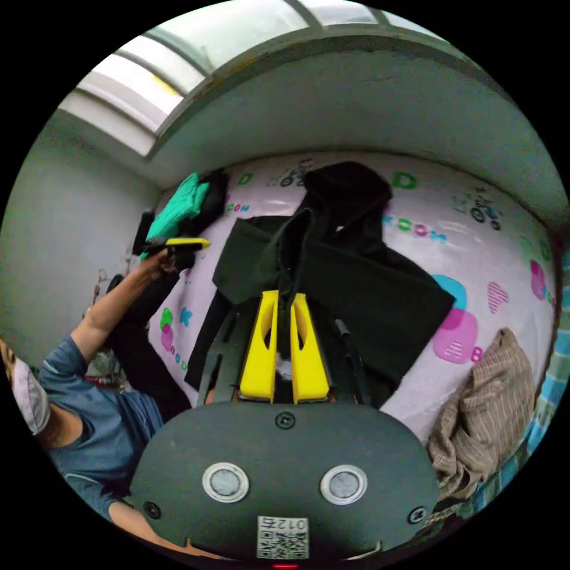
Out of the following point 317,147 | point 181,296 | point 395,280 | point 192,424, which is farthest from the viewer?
point 181,296

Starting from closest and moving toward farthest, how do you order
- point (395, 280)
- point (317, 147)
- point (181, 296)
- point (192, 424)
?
point (192, 424) → point (395, 280) → point (317, 147) → point (181, 296)

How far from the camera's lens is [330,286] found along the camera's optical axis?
0.371m

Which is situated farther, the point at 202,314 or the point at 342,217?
the point at 202,314

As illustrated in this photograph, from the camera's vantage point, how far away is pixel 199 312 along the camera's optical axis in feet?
1.865

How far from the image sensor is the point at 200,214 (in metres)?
0.599

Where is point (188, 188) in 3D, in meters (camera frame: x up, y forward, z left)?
(0.460, 0.597, 0.445)

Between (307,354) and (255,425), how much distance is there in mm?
39

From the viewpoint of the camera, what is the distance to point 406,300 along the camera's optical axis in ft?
0.928

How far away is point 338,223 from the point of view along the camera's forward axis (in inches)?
14.64

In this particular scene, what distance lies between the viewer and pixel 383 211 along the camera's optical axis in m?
0.362

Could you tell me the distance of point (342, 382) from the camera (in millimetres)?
60

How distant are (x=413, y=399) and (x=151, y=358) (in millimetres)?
771

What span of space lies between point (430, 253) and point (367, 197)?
0.207 metres

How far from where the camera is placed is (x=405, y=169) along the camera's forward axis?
1.151 feet

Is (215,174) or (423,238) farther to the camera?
(215,174)

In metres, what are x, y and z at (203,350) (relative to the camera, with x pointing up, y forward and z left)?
(-0.201, 0.495, 0.275)

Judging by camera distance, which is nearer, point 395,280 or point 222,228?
point 395,280

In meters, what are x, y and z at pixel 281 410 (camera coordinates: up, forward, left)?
(-0.039, 0.046, 0.002)

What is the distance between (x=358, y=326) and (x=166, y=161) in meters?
1.358

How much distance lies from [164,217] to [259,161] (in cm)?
52.1

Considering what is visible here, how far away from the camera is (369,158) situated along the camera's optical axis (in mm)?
410

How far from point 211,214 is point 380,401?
0.828 metres
